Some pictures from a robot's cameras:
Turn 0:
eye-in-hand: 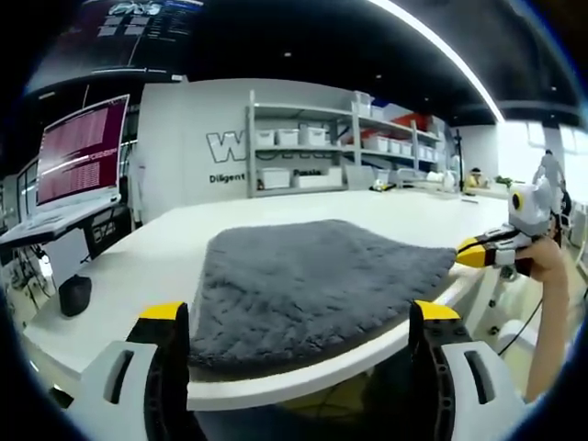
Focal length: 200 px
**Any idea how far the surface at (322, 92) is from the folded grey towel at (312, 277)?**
3.7 m

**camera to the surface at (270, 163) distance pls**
2.9 m

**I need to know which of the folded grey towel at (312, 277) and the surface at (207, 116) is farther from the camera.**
the surface at (207, 116)

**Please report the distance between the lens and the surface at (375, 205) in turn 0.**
0.8 m

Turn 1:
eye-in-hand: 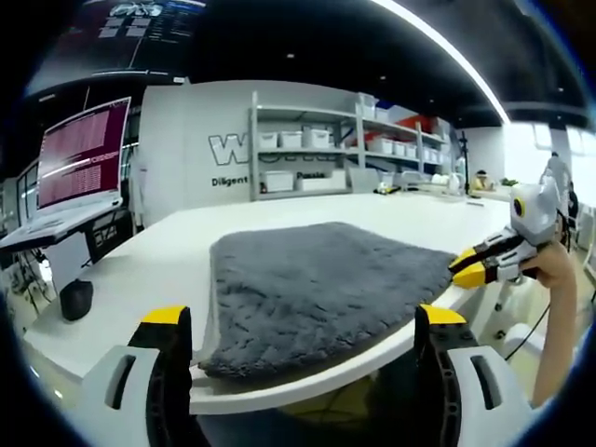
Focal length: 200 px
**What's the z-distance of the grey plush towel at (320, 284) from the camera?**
0.2 m

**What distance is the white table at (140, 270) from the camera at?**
0.3 m

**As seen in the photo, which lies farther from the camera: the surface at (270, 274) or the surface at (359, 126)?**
the surface at (359, 126)

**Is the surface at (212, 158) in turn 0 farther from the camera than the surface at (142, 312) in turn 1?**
yes

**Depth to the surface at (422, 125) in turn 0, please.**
4.0 m

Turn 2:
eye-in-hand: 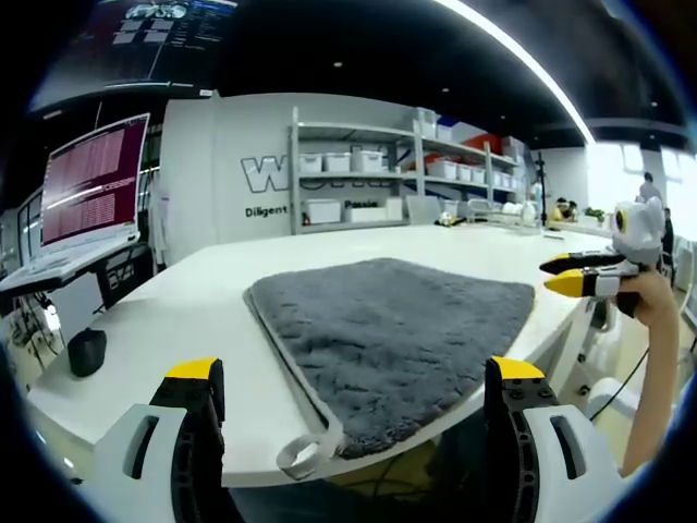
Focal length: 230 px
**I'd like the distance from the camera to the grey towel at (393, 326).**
0.2 m

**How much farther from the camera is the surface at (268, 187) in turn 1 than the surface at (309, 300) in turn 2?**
2.3 m

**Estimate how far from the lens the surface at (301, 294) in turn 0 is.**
0.2 m

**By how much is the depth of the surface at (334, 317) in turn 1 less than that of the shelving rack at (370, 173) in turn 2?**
2.3 m

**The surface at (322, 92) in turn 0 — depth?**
3.0 m

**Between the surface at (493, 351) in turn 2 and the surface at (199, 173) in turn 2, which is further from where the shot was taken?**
the surface at (199, 173) in turn 2

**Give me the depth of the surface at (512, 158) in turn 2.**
3.8 m

